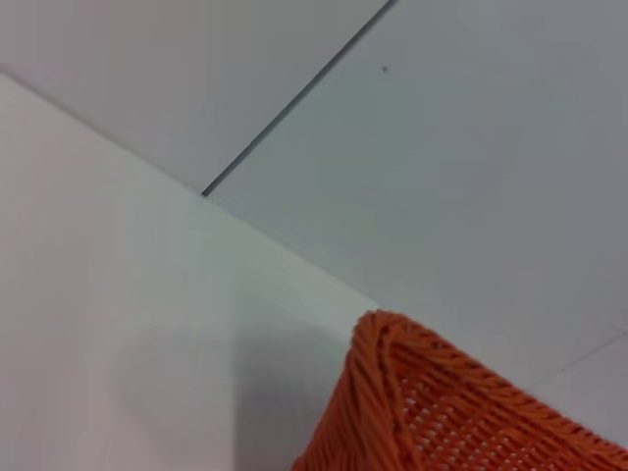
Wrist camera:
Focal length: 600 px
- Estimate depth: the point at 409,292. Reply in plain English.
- Estimated at 51.0 centimetres.
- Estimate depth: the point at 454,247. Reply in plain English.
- Estimated at 47.1 centimetres.
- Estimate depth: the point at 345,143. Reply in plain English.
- Estimated at 39.5 centimetres.
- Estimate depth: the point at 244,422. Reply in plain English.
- Estimated at 31.6 centimetres.
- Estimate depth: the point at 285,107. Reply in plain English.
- Estimated at 37.1 centimetres.
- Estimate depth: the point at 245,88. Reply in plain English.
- Estimated at 36.1 centimetres.
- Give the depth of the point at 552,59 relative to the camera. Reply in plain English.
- About 35.1 centimetres from the camera.
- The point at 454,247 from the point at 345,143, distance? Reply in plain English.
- Around 13.7 centimetres, point to point.
